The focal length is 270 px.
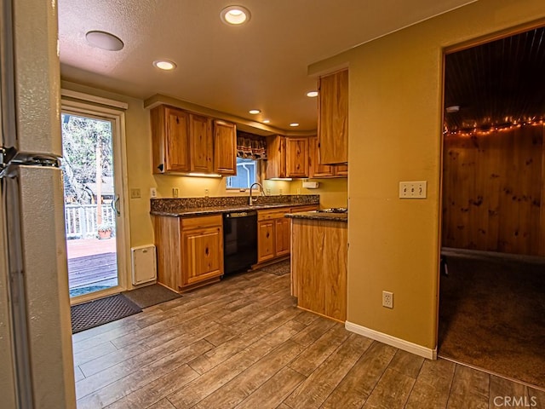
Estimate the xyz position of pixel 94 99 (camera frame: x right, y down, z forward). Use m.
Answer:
(-1.89, -1.12, 2.89)

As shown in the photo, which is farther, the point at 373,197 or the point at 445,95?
the point at 445,95

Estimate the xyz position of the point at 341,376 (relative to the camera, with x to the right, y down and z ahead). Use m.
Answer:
(0.44, 1.08, 1.71)

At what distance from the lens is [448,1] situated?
1.64 m

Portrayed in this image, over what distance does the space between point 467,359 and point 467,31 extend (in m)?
2.13

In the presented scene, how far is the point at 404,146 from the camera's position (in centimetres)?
193

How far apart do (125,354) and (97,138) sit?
2.35 m

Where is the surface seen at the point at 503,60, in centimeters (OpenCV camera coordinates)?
(201, -125, 236)

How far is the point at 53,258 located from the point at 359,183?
6.69 feet

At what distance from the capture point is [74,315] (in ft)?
8.46

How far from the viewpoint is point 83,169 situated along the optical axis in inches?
119

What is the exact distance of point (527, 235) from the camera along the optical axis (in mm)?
4625

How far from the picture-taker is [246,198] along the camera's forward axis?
15.2ft

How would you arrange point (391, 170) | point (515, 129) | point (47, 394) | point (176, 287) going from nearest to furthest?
point (47, 394) → point (391, 170) → point (176, 287) → point (515, 129)

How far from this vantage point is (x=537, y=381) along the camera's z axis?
63.8 inches

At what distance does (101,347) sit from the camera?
2062 millimetres

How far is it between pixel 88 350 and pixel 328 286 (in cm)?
197

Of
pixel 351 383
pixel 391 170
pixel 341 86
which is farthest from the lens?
pixel 341 86

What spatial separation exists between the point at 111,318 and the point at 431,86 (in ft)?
10.6

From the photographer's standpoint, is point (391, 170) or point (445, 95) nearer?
point (391, 170)

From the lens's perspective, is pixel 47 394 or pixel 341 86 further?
pixel 341 86

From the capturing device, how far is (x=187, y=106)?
340 cm

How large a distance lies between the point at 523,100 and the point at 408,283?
3.31 metres
